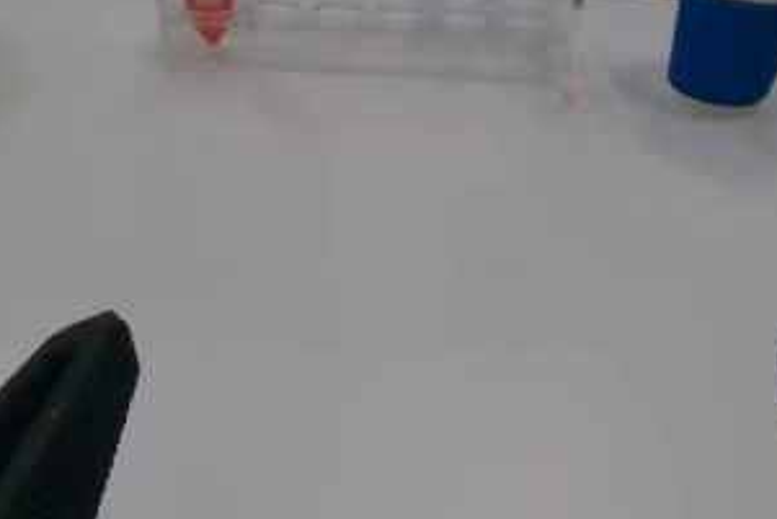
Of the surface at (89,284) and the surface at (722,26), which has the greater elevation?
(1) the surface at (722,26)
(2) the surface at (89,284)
1

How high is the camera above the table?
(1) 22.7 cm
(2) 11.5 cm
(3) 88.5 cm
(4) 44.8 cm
1

